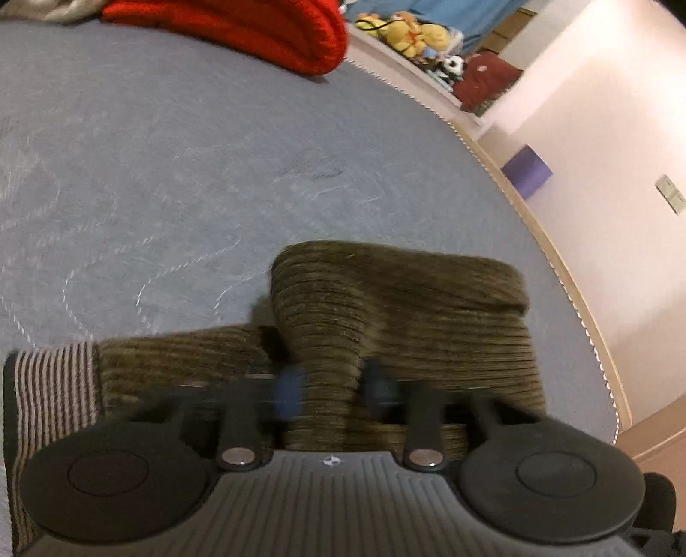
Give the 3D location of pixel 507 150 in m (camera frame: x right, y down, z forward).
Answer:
(0.950, -0.720, 1.430)

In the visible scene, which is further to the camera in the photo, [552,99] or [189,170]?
[552,99]

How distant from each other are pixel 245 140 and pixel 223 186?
0.103 m

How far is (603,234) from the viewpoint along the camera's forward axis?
1.029 metres

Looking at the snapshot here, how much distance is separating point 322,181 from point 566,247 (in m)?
1.390

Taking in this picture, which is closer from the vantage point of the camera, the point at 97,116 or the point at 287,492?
the point at 287,492

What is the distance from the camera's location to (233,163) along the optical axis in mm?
288

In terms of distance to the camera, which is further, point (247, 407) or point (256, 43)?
point (256, 43)

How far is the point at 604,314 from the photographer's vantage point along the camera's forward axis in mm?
1001

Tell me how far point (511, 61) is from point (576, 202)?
2.736ft

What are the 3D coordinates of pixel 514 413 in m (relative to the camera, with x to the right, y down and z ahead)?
(0.051, 0.037, 0.073)

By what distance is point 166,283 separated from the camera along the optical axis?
0.578ft

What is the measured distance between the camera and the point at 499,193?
1.033m

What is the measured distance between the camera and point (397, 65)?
112.2cm

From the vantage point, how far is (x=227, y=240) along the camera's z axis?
0.226m

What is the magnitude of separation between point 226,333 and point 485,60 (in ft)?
5.852

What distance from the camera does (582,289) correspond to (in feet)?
3.631
